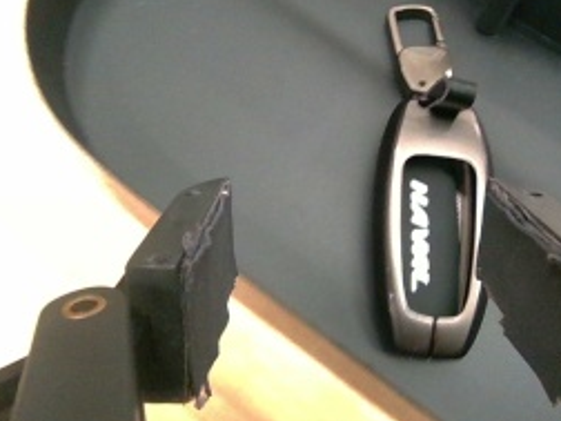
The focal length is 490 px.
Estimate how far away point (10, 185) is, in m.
0.177
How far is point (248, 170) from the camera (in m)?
0.181
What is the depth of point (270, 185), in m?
0.180
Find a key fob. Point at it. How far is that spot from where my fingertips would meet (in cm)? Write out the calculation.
Where the fingertips would meet: at (353, 215), depth ≈ 11.2 cm
Key fob: at (432, 157), depth ≈ 16.7 cm
Forward = object depth - fingertip depth = 16.7 - 11.2 = 5.5 cm
Right of the fingertips ≈ 3.2 cm
Down from the fingertips ≈ -1.7 cm
Straight-line distance = √(forward² + right² + down²) = √(5.5² + 3.2² + (-1.7)²) = 6.6 cm
